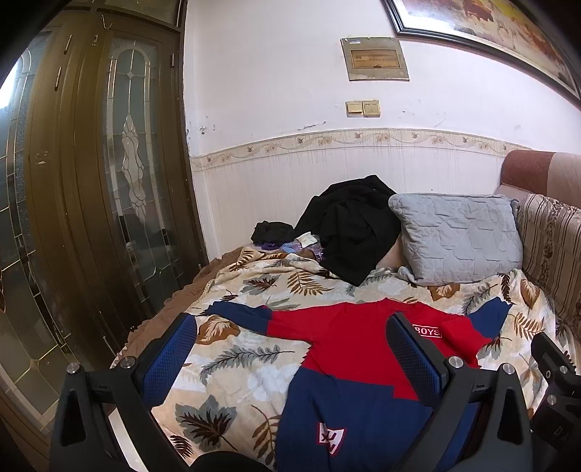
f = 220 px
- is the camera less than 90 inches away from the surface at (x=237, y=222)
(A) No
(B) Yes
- B
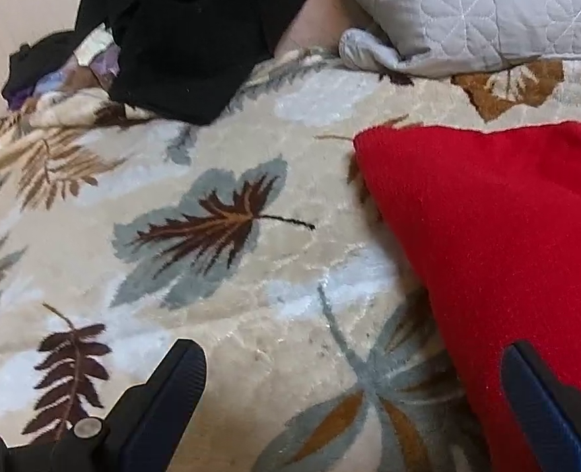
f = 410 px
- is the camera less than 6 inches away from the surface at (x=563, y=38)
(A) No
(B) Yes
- A
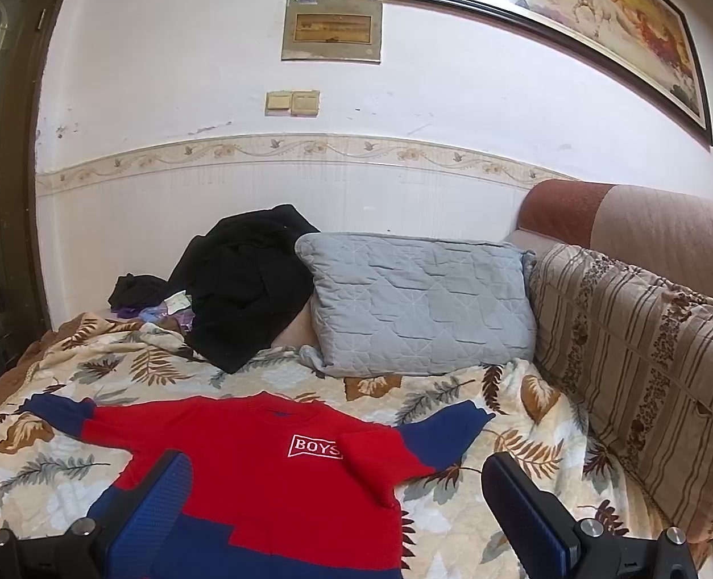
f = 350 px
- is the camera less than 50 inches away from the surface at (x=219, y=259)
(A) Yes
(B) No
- A
